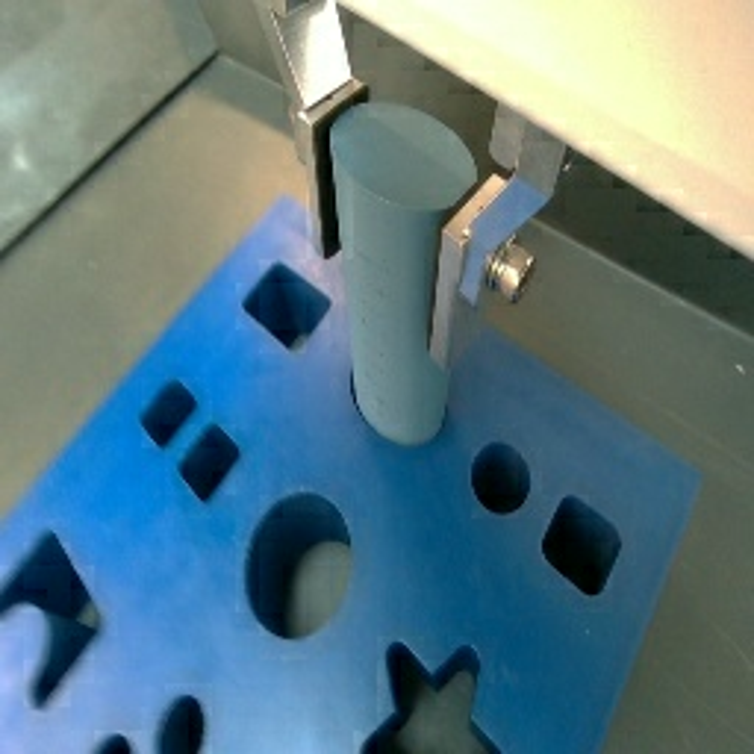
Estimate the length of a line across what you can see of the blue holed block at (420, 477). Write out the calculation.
Physical size ≈ 28.3 cm
Opposite edges: (39, 477), (696, 477)
Size in pixels = 696 - 39 = 657 px
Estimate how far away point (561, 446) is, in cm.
18.3
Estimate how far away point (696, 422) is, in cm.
22.9
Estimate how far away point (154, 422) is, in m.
0.23
